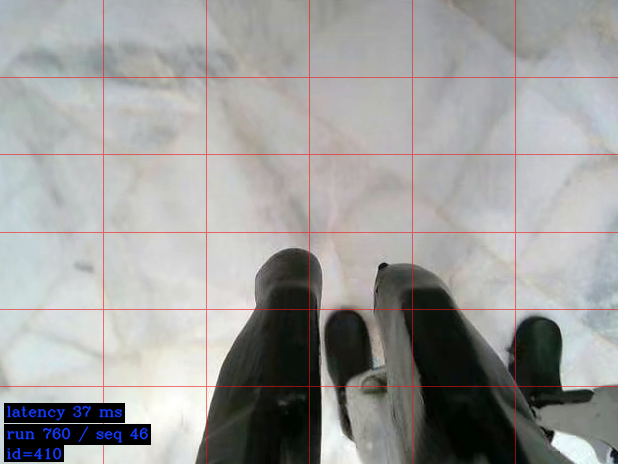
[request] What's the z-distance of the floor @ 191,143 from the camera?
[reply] 26 in
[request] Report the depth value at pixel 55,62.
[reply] 27 in
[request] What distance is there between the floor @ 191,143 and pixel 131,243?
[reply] 8 in
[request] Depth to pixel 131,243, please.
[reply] 26 in
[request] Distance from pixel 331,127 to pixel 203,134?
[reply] 9 in
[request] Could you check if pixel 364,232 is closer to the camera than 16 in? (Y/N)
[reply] N
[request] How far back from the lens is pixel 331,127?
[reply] 26 in
